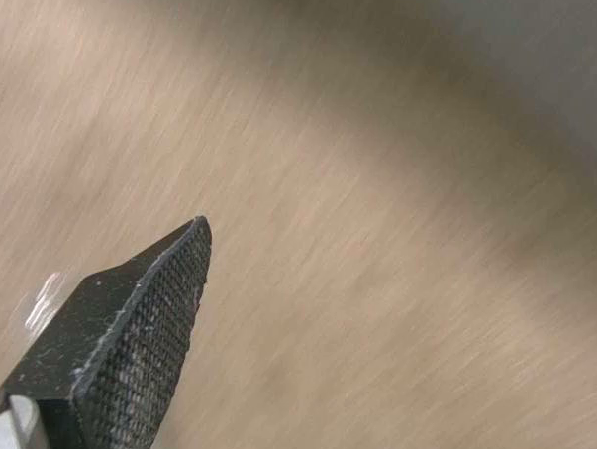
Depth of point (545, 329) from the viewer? around 0.346 m
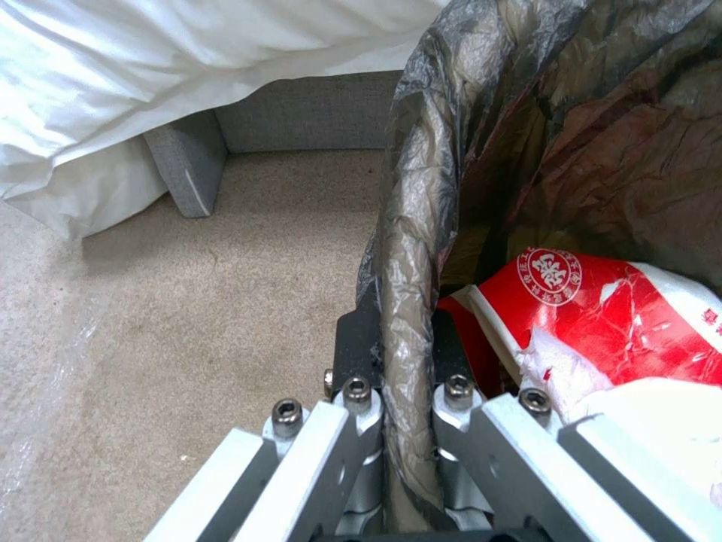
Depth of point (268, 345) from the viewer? around 0.541 m
